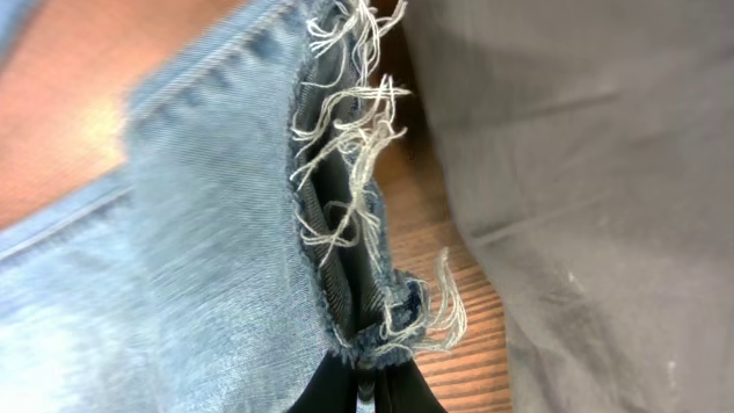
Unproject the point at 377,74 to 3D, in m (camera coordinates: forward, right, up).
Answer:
(0.159, 0.004, 0.056)

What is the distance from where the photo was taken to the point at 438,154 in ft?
0.53

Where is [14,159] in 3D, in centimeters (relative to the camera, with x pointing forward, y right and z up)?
(21.9, -20.8, 2.8)

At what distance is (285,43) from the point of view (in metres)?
0.16

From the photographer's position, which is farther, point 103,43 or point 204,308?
point 204,308

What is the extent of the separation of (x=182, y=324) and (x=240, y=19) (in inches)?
7.18

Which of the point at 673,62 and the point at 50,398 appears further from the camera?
the point at 50,398

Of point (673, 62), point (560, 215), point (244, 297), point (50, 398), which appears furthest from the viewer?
point (50, 398)

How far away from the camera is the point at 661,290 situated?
0.498 ft

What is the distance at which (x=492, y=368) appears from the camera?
0.644 feet

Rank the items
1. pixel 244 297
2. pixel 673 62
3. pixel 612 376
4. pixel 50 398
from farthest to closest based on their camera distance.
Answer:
1. pixel 50 398
2. pixel 244 297
3. pixel 612 376
4. pixel 673 62

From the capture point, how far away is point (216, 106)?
7.29 inches

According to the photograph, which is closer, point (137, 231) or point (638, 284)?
point (638, 284)

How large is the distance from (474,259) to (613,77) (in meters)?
0.09

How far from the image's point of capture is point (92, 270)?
0.803 feet

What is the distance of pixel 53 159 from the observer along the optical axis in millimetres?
213

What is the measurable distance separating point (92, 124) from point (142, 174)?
0.04 meters

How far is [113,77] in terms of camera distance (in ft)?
0.61

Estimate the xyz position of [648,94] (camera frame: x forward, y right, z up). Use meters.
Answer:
(0.119, 0.089, 0.036)

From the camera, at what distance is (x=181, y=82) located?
0.18 m

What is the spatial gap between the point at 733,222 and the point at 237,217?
0.698 ft

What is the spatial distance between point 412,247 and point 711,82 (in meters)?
0.12

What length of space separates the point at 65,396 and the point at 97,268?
13.7 centimetres
